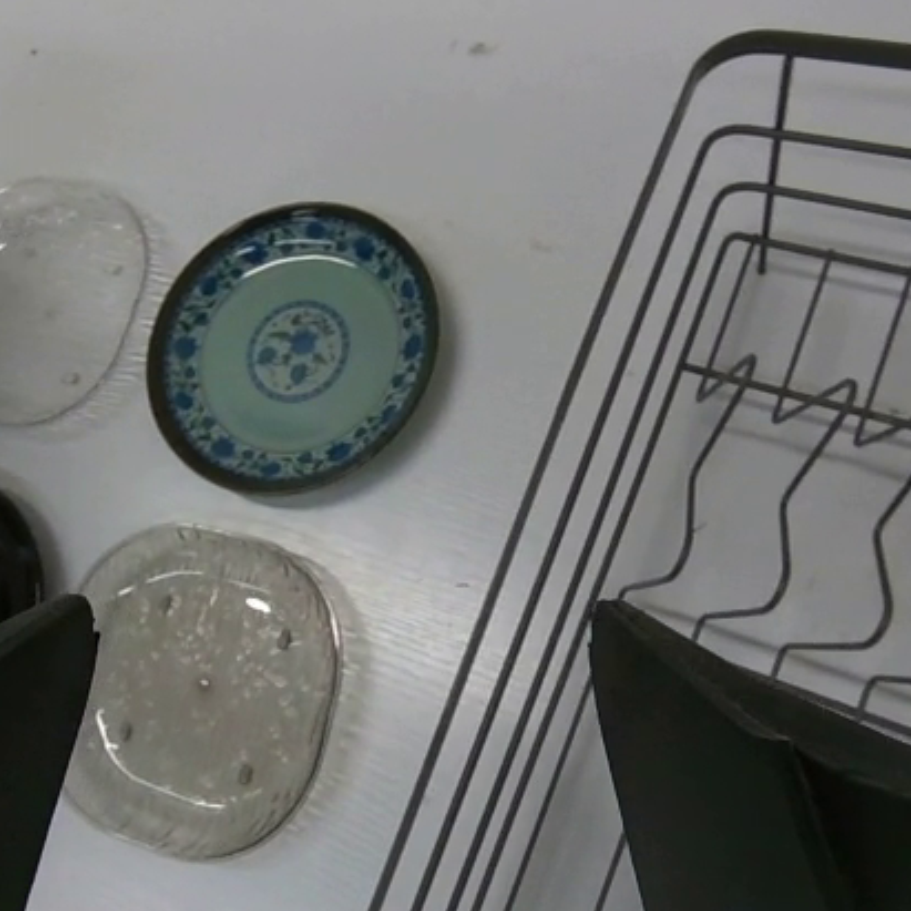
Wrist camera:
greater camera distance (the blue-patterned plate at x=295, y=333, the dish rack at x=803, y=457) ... The blue-patterned plate.
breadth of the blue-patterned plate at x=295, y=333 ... 14.8cm.
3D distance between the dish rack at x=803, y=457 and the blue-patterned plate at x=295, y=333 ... 23.6cm.
